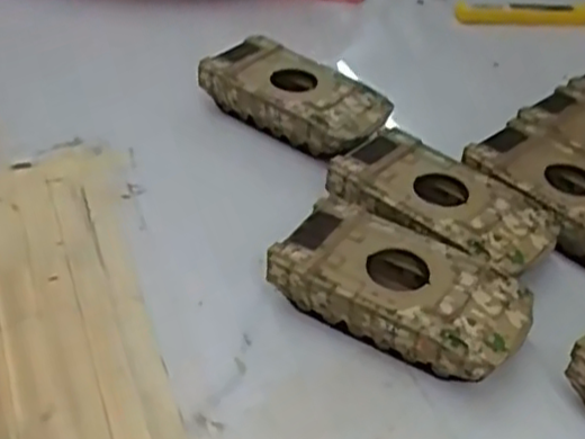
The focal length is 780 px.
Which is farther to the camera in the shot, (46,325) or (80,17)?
(80,17)

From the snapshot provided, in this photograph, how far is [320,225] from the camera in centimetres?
31.2

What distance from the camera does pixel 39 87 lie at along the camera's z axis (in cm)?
60.6

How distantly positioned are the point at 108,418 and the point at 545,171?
0.22 meters

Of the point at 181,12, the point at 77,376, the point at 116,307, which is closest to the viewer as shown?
the point at 77,376

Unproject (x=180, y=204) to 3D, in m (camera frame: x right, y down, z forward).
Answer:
(-0.052, -0.007, 0.365)

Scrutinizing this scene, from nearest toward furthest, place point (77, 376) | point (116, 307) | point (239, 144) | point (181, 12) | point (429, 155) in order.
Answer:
point (77, 376), point (116, 307), point (429, 155), point (239, 144), point (181, 12)

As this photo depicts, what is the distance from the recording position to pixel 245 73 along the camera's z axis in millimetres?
406

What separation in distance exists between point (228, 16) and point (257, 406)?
344 mm

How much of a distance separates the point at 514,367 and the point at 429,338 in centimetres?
4.6

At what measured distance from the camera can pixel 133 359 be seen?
0.926 ft

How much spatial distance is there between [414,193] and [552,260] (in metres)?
0.07

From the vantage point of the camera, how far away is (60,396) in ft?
0.86

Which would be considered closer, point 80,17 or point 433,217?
point 433,217

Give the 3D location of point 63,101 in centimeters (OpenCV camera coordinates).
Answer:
(-18.3, -9.4, 63.3)

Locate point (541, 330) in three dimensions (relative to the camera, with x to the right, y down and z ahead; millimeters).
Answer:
(101, 45, 315)

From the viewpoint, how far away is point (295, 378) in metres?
0.29

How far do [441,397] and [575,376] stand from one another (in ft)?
0.16

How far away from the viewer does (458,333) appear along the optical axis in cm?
27.7

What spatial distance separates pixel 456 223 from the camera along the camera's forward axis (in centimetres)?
32.3

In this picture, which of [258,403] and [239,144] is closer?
[258,403]

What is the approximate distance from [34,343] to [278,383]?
0.09 m

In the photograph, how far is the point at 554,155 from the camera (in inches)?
14.49
